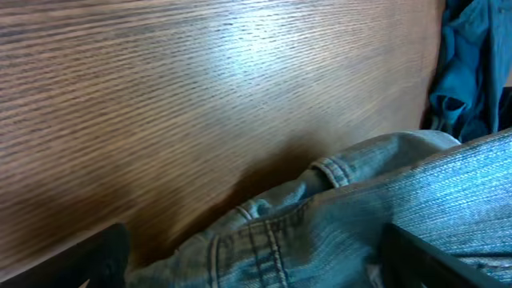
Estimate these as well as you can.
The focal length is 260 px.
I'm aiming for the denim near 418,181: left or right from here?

right

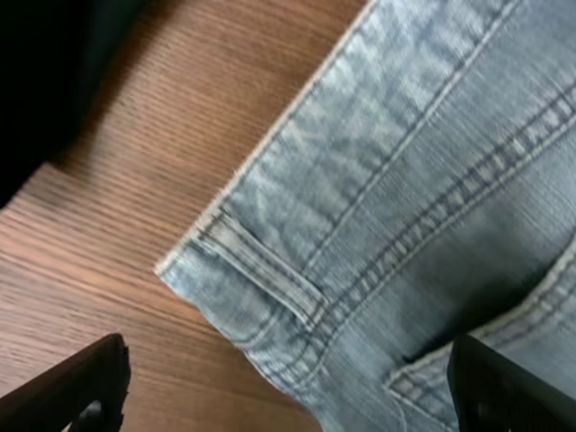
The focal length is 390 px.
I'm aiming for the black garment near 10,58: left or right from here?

left

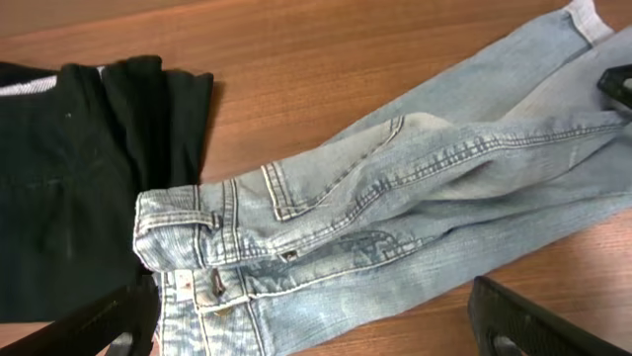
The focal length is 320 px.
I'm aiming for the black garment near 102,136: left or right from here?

left

